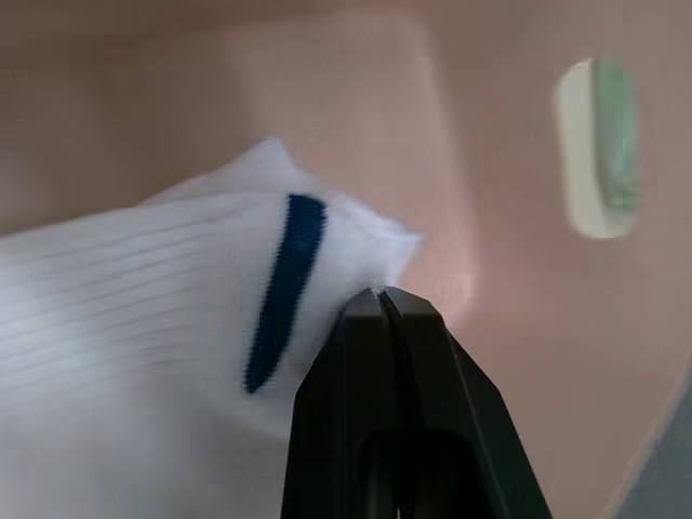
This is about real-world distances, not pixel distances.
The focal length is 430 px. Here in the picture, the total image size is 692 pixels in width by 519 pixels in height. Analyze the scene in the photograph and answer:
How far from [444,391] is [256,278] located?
0.04m

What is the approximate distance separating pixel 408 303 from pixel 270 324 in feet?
0.10

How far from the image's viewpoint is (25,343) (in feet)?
0.27

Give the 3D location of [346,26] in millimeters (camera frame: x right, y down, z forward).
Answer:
(1, -78, 142)

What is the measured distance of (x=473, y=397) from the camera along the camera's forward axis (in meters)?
0.06

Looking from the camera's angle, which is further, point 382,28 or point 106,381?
point 382,28

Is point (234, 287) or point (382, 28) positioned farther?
point (382, 28)

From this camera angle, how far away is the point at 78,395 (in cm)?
8.7

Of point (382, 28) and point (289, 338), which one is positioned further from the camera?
point (382, 28)

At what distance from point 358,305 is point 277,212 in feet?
0.09

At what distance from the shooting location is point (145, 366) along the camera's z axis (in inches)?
3.51

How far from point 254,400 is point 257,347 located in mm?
12

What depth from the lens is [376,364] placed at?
66mm

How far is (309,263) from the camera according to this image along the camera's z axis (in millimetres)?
88

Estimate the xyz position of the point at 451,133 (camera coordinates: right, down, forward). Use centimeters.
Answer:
(4.7, -5.4, 18.4)

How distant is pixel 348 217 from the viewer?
9.6cm

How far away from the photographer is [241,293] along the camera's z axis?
8.8 centimetres

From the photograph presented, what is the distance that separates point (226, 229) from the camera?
87mm

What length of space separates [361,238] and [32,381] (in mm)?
73

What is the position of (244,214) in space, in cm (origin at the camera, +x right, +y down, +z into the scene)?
(-2.1, -0.9, 8.8)
